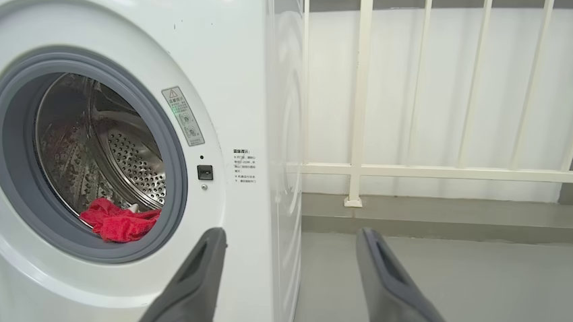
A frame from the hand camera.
the white railing at (456, 171) depth estimate (inches) ... 52.5
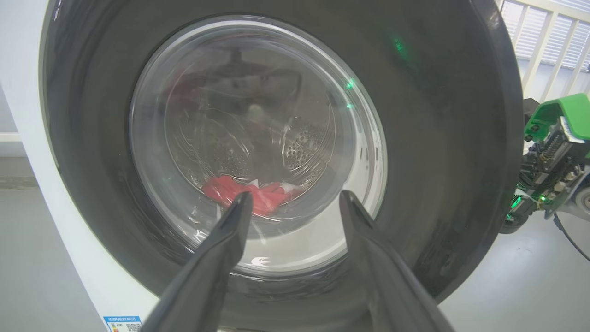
the spot at (204, 159) depth estimate (inches) ... 15.8
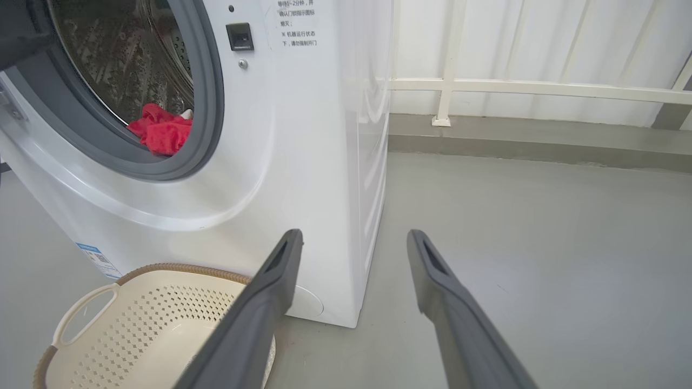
the spot at (532, 18) depth estimate (inches) ... 35.3
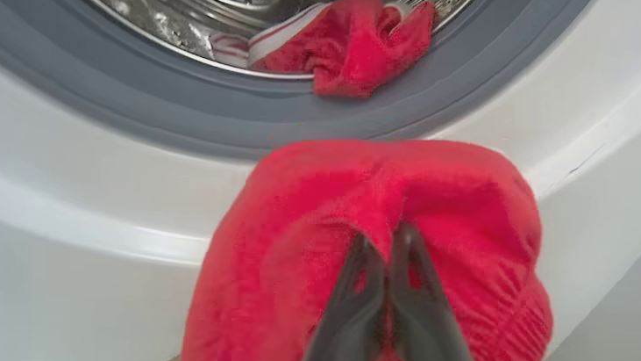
the spot at (452, 104) depth estimate (inches) ... 9.2
